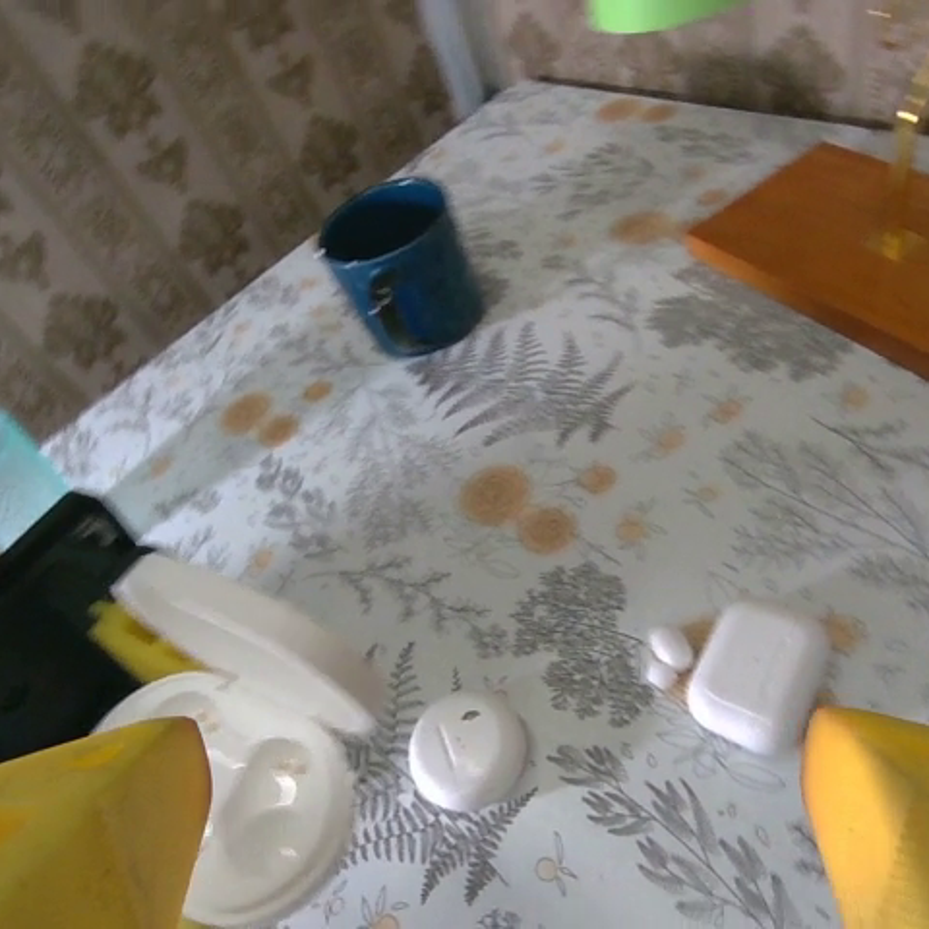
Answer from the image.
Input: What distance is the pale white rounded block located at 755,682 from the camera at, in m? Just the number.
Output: 0.289
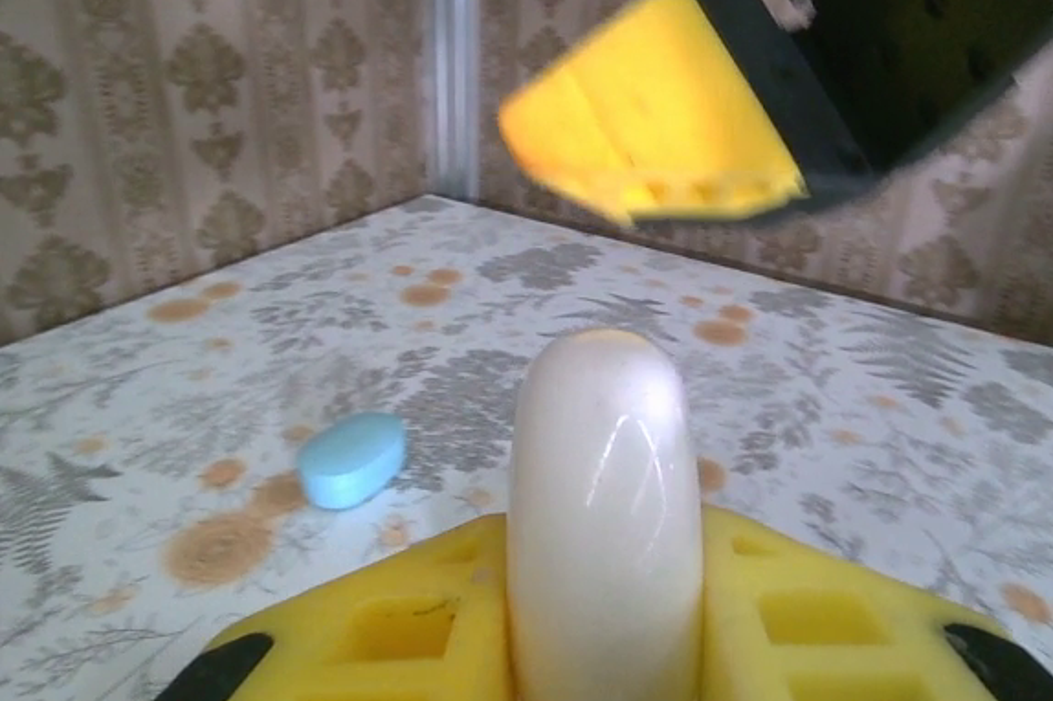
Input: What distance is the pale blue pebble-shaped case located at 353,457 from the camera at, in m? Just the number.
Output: 0.357
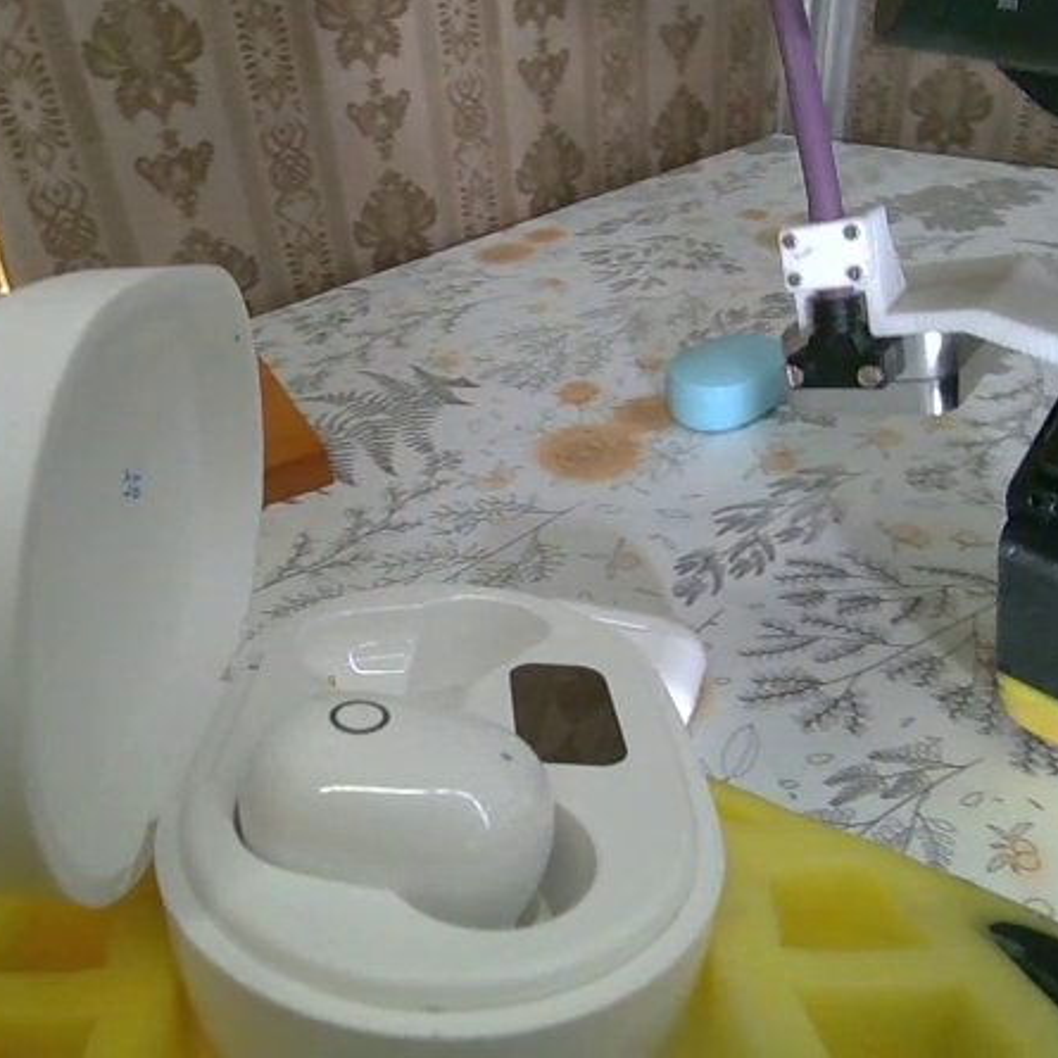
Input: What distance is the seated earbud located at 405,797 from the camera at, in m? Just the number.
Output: 0.057
